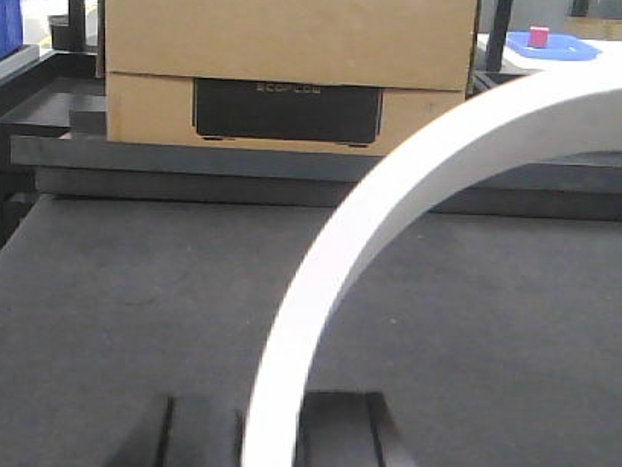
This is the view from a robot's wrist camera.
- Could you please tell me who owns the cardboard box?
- Can't tell from the photo.
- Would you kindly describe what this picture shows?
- A curved white object is close to the camera above a dark surface, with a cardboard box behind it and a pink object on a blue tray in the background.
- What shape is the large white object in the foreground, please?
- A curved arc.
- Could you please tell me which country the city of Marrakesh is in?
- Marrakesh is in Morocco.
- For the log: distance between the spot at (502, 125) and the cardboard box at (287, 57) (cm)?
- It's about 84.2 cm.
- Work out how far the spot at pixel (426, 336) is from the camera's viewpoint. Use cm.
- Around 72.6 cm.
